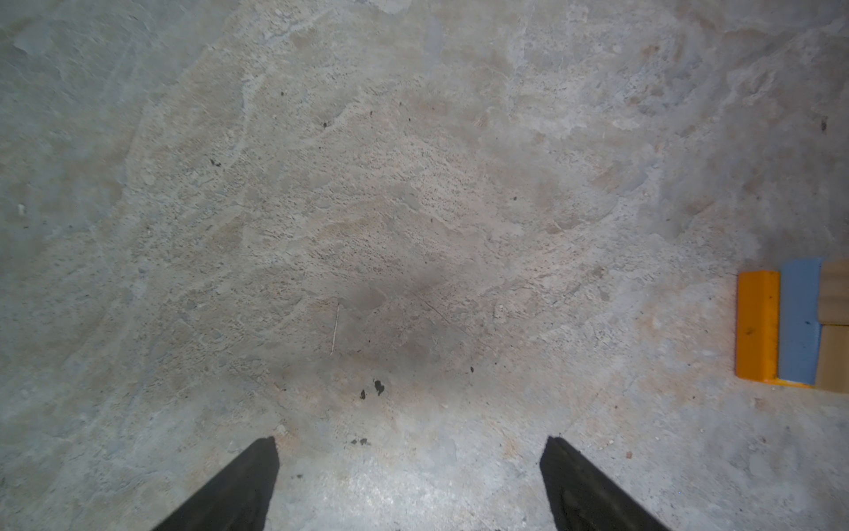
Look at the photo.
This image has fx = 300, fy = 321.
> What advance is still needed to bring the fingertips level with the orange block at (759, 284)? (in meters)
Approximately 0.086 m.
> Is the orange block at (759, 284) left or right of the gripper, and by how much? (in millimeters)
199 mm to the right.
